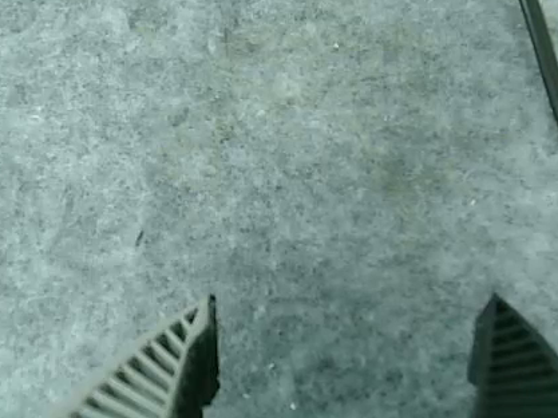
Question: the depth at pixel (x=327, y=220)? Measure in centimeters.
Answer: That's 16.1 centimeters.

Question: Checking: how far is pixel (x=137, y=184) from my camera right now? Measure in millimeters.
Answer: Its depth is about 166 millimeters.

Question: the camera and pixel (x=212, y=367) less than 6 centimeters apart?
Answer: no

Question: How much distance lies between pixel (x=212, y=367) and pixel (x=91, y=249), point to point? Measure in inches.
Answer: I get 2.4 inches.

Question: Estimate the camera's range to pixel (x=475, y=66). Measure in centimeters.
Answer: About 17.1 centimeters.

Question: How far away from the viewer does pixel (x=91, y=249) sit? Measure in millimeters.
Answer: 162 millimeters from the camera.

